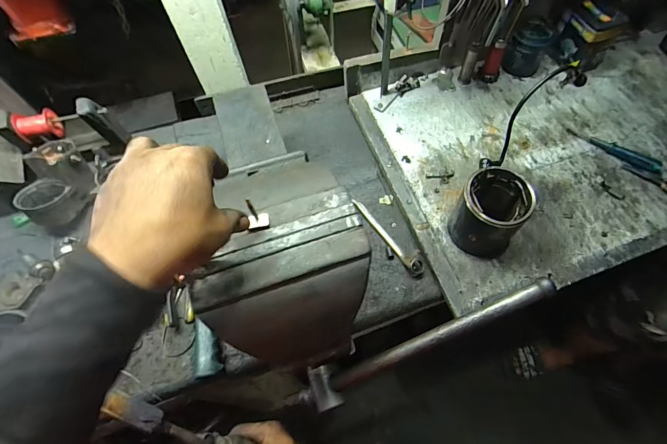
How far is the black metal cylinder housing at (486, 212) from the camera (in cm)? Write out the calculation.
Edges: (517, 173), (463, 251)
Actual span parallel to the image plane ≈ 16.6 cm
Span in the image = √((517 − 463)² + (251 − 173)²) = 95 px
Focal length ≈ 350 px
Distance = focal length × actual span ÷ span in the image = 350 × 16.6 ÷ 95 = 61.2 cm
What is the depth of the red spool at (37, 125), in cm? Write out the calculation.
Edges: (11, 128), (61, 121)
Actual span parallel to the image plane ≈ 9.6 cm
Span in the image = √((61 − 11)² + (128 − 121)²) = 50 px
Distance = focal length × actual span ÷ span in the image = 350 × 9.6 ÷ 50 = 67.2 cm
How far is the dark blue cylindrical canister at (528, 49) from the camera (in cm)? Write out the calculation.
Edges: (541, 21), (512, 76)
Actual span parallel to the image plane ≈ 15.1 cm
Span in the image = √((541 − 512)² + (76 − 21)²) = 62 px
Distance = focal length × actual span ÷ span in the image = 350 × 15.1 ÷ 62 = 85.2 cm
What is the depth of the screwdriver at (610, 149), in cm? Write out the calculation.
Edges: (566, 131), (663, 166)
Actual span parallel to the image plane ≈ 22.2 cm
Span in the image = √((663 − 566)² + (166 − 131)²) = 103 px
Distance = focal length × actual span ÷ span in the image = 350 × 22.2 ÷ 103 = 75.4 cm
